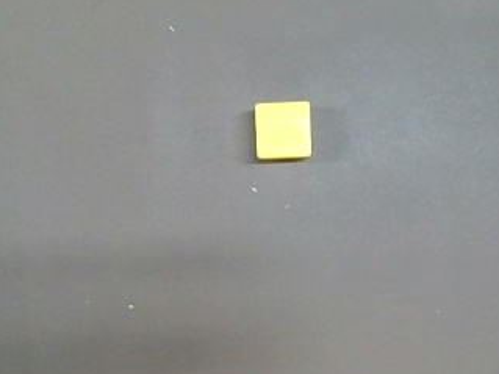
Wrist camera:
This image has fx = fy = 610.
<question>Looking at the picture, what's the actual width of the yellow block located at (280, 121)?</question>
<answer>48 mm, roughly.</answer>
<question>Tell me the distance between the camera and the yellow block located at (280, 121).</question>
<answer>547 mm.</answer>
